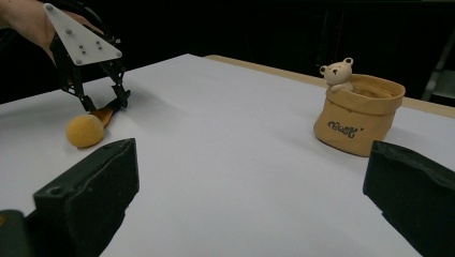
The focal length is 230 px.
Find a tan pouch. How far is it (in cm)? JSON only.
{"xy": [354, 120], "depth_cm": 25.5}
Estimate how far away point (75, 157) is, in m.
0.302
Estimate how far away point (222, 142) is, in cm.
31.4
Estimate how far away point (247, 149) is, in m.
0.299
